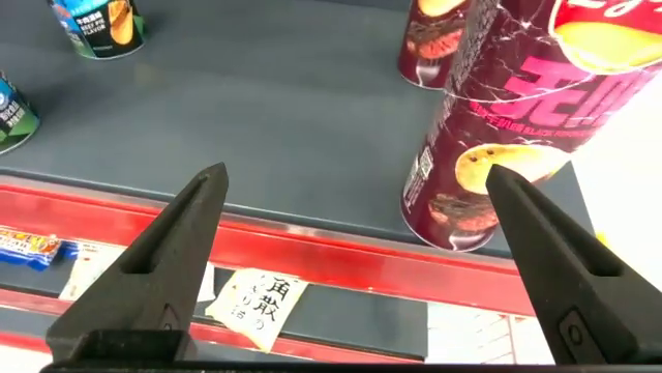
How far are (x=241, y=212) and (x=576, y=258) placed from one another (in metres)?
0.18

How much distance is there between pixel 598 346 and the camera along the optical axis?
72 mm

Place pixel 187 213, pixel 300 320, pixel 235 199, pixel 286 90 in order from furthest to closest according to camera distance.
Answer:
pixel 300 320 > pixel 286 90 > pixel 235 199 > pixel 187 213

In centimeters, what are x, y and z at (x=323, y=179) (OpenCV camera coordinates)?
(-0.5, -0.5, 23.7)

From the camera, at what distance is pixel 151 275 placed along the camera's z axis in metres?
0.07

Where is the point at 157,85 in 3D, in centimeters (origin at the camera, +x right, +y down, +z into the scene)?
(-14.8, -8.7, 28.8)

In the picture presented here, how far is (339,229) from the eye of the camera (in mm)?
218

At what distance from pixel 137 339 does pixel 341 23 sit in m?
0.38

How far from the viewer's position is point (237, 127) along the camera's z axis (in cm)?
26.3

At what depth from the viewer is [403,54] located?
30.5 centimetres

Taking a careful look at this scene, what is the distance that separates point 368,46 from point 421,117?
0.11 m

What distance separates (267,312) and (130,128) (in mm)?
399

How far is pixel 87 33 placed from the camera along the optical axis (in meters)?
0.28

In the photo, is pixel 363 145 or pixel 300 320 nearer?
pixel 363 145

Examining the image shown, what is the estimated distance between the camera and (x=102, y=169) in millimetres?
231

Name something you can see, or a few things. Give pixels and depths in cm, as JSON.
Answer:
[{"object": "maroon chip canister", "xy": [497, 135], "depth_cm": 13.5}]

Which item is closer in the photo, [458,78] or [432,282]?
[458,78]

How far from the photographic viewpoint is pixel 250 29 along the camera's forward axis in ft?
1.15
